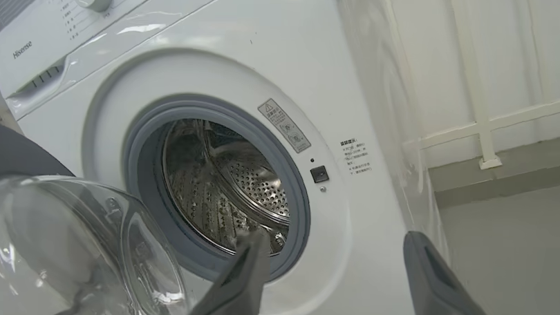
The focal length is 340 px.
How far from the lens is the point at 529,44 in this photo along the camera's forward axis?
0.982 m

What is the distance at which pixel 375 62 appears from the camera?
462 mm

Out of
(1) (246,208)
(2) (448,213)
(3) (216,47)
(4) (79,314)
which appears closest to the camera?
(4) (79,314)

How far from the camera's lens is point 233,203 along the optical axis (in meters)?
0.759

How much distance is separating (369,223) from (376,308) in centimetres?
14.7

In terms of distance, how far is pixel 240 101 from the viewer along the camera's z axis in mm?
464

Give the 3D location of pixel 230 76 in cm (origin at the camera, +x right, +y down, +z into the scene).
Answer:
(-6.2, -10.2, 45.5)

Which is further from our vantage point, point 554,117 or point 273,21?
point 554,117

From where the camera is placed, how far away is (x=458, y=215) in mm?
1020

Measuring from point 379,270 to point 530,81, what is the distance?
3.113ft

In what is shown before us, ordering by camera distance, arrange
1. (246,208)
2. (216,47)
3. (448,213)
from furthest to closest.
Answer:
(448,213) > (246,208) > (216,47)

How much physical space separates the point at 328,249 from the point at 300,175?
123 mm

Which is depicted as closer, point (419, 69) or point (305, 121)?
point (305, 121)

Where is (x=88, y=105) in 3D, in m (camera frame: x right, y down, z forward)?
(-0.282, -0.076, 0.549)

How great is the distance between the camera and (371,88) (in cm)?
41.3

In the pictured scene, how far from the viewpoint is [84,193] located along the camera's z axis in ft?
1.440

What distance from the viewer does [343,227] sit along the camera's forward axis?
1.540 ft

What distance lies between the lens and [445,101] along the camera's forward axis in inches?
44.63

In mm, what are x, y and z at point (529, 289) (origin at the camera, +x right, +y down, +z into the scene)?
(525, 278, 646)

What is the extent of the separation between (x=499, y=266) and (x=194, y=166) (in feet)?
2.417

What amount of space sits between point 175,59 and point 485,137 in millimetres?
1010

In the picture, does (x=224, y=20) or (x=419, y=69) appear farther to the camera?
(x=419, y=69)

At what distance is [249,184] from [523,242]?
0.695m
